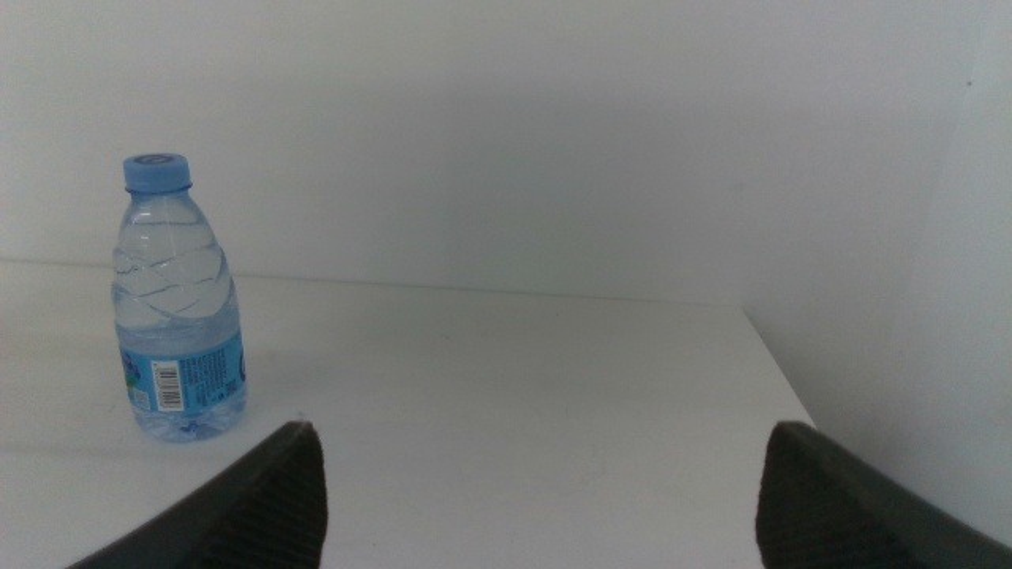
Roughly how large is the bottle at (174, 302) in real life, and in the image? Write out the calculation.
Physical size ≈ 16.7 cm
Edges: (157, 153), (191, 440)
Apparent size = sqrt((191 - 157)^2 + (440 - 153)^2) = 289 px
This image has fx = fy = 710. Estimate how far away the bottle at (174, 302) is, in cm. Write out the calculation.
Distance from the camera = focal length * physical size / apparent size = 710 * 16.7 / 289 = 41.0 cm
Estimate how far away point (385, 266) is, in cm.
65.1
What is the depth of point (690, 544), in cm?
37.6
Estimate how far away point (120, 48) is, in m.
0.575
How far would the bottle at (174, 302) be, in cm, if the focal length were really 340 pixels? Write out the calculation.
Distance from the camera = focal length * physical size / apparent size = 340 * 16.7 / 289 = 19.6 cm
